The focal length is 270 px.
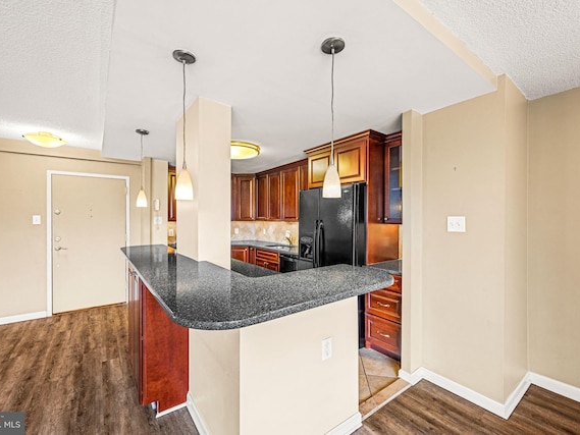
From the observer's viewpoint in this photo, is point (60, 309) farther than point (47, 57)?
Yes

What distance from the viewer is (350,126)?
2.56m

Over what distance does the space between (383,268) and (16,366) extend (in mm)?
3405

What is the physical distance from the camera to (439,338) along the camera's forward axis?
2.20 m

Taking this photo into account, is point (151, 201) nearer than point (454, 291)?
No

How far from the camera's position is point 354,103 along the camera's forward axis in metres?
2.04

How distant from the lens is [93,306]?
384cm

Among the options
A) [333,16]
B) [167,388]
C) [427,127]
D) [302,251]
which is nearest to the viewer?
[333,16]

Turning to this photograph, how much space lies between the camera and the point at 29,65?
5.48ft

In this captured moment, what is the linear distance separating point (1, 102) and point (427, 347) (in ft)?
13.3

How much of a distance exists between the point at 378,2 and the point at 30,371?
358 cm

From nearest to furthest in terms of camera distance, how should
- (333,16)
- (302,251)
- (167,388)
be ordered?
(333,16) → (167,388) → (302,251)

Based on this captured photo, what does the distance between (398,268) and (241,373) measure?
1809 mm

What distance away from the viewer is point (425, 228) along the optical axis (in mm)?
2276

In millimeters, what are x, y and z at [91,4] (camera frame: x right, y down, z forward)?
(-921, -985, 1237)

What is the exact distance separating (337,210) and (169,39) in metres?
2.02

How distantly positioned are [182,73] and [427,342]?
2.64 meters

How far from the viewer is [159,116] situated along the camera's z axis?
2212 mm

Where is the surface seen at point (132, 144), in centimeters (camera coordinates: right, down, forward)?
(-180, -83, 305)

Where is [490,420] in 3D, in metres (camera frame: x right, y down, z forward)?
(1.30, 1.32, 1.84)

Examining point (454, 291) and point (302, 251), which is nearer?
point (454, 291)

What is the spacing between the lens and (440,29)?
1.36 metres

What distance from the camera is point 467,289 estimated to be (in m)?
2.05
